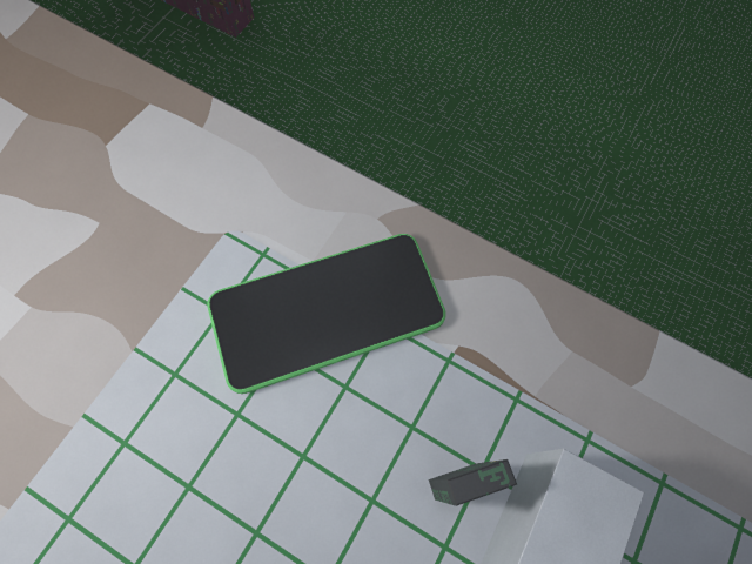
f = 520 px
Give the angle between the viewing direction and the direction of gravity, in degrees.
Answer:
21
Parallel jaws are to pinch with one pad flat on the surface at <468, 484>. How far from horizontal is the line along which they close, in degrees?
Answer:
90
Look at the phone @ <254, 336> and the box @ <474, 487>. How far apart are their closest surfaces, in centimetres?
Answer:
9
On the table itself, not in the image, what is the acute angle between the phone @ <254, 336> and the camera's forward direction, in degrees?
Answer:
67
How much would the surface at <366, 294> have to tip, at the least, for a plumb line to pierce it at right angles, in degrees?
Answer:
0
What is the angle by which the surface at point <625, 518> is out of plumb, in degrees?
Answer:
90
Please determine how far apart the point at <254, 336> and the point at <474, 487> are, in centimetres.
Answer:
18
